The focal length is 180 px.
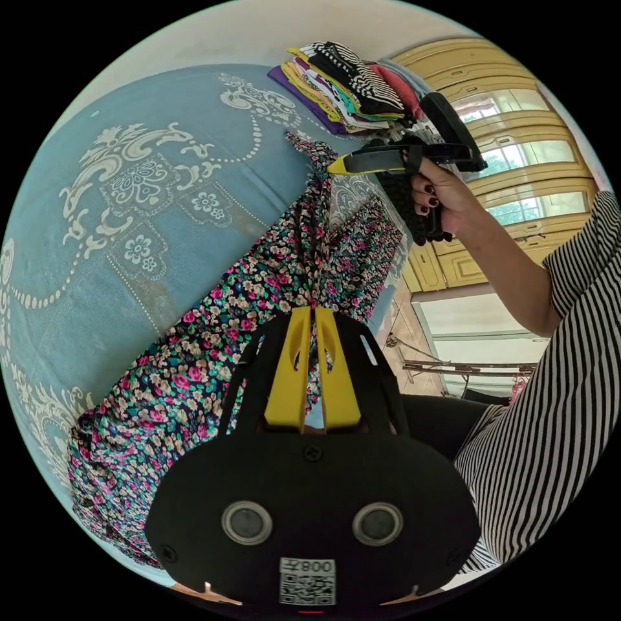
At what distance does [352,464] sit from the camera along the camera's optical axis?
4.3 cm

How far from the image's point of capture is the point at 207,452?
44 millimetres

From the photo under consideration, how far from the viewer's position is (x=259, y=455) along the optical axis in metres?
0.045

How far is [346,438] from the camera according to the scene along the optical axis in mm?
50

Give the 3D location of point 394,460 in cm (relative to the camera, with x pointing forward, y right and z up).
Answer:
(4.2, 2.6, -4.5)

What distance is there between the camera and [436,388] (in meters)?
2.384

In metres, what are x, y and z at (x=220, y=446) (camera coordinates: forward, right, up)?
(0.046, -0.031, -0.043)

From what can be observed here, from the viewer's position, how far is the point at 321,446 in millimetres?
48

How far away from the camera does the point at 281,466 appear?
1.68 inches

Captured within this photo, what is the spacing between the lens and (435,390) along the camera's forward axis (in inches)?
92.44

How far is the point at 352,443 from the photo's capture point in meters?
0.049
